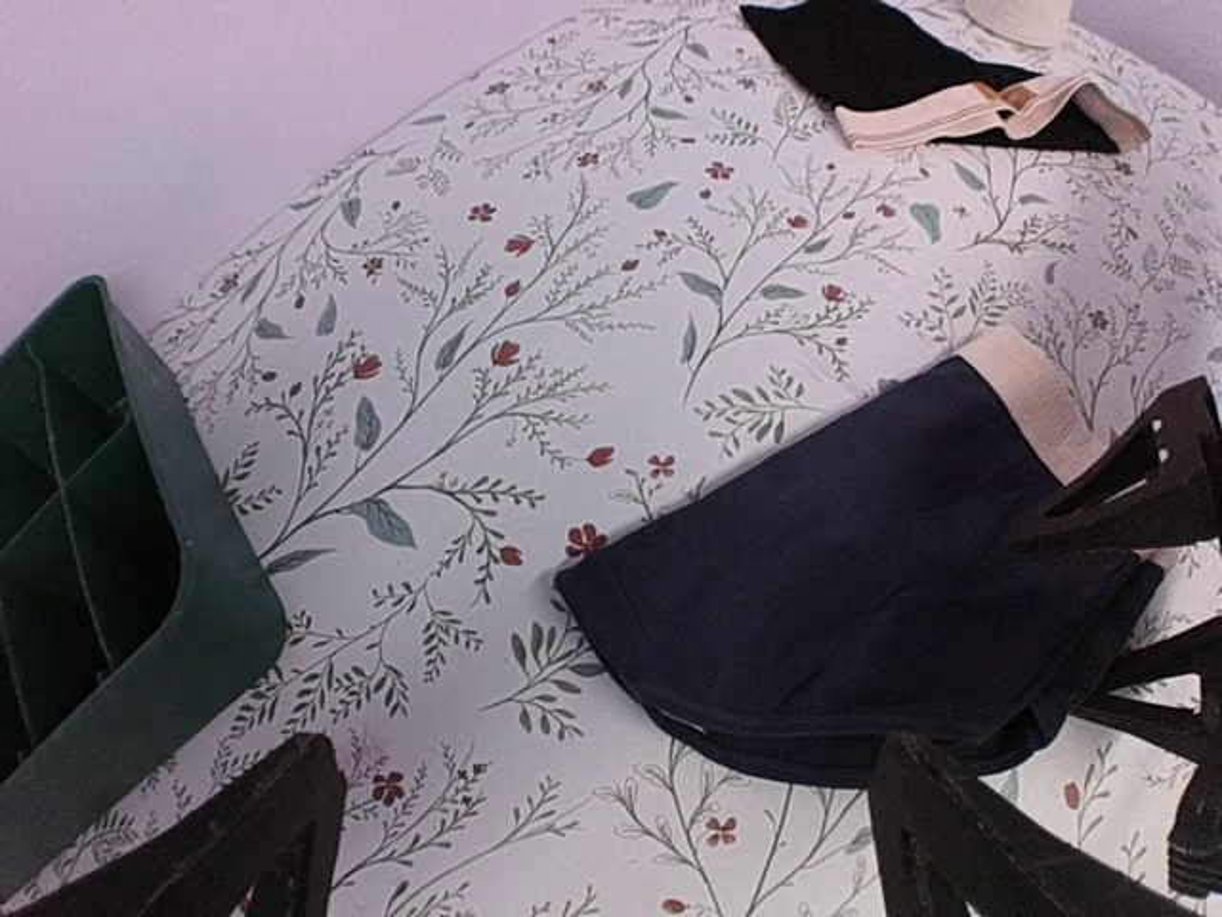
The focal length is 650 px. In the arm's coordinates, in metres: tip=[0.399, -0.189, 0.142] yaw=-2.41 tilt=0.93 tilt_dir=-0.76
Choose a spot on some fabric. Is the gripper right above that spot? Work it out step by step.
Fabric: pixel (736, 612)
Where the gripper would land: (646, 770)
Error right in the picture ≈ 0.034 m
Error up in the picture ≈ 0.056 m
Picture right, in the arm's axes = (cos(yaw), sin(yaw)) = (cos(-2.41), sin(-2.41)) = (-0.744, -0.668)
Picture up, in the arm's axes = (-sin(yaw), cos(yaw)) = (0.668, -0.744)
Move = error right × picture right + error up × picture up = 0.034 × (-0.744, -0.668) + 0.056 × (0.668, -0.744) = (0.012, -0.064) m
Goal = tip + move = (0.399, -0.189) + (0.012, -0.064) = (0.411, -0.253) m
Length of the move = √(0.012² + (-0.064)²) = 0.065 m
Lined up (within 0.02 m)? 0.065 ≥ 0.02, so no
